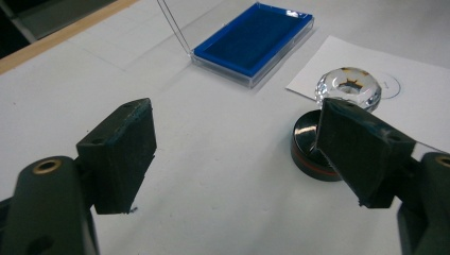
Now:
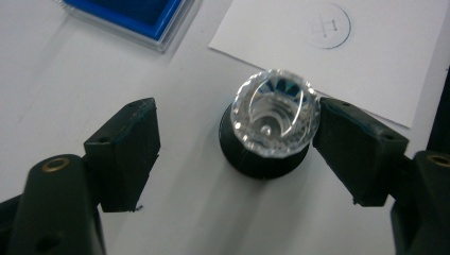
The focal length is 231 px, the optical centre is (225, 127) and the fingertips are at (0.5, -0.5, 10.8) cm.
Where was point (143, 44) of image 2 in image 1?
[239, 81]
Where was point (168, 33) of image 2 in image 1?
[258, 75]
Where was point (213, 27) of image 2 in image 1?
[290, 77]
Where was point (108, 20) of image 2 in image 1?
[219, 64]
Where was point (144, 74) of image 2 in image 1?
[235, 100]
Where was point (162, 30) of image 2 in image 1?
[255, 72]
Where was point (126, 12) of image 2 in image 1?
[232, 61]
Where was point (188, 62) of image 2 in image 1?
[269, 95]
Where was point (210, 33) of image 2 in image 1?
[287, 81]
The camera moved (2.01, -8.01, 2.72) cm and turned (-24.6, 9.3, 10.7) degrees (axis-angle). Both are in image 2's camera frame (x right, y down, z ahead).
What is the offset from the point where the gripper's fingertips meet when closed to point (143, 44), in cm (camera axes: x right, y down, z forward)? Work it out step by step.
Match in image 1: (239, 81)
Lens distortion: small
Without the rotation = (239, 81) rotated by (24.6, -9.3, -10.7) degrees = (178, -39)
Parallax in y = -39 - 44 = -83 px
Pixels from centre = -39 - 127 = -166 px
Depth = (focal length * move down - pixels from centre * move ahead) / parallax = (231 * (-8.01) - (-166) * 2.72) / (-83) = (-1850.31 - (-451.52)) / (-83) = -1398.79 / (-83) = 16.9 cm
Right of the camera = (x - centre x) * depth / focal length = (143 - 225) * 16.9 / 231 = -6.0 cm
Down from the camera = (y - centre y) * depth / focal length = (44 - 127) * 16.9 / 231 = -6.1 cm
Offset = (right, down, depth) - fingertips = (-6.0, -6.1, 16.9) - (0.5, -0.5, 10.8) = (-6.5, -5.6, 6.1) cm
Between the fingers? no
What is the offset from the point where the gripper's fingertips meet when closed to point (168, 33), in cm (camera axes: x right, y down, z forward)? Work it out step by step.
Match in image 1: (258, 75)
Lens distortion: small
Without the rotation = (258, 75) rotated by (24.6, -9.3, -10.7) degrees = (200, -51)
Parallax in y = -51 - 33 = -84 px
Pixels from centre = -51 - 127 = -178 px
Depth = (focal length * move down - pixels from centre * move ahead) / parallax = (231 * (-8.01) - (-178) * 2.72) / (-84) = (-1850.31 - (-484.16)) / (-84) = -1366.15 / (-84) = 16.3 cm
Right of the camera = (x - centre x) * depth / focal length = (168 - 225) * 16.3 / 231 = -4.0 cm
Down from the camera = (y - centre y) * depth / focal length = (33 - 127) * 16.3 / 231 = -6.6 cm
Offset = (right, down, depth) - fingertips = (-4.0, -6.6, 16.3) - (0.5, -0.5, 10.8) = (-4.5, -6.1, 5.5) cm
Between the fingers? no
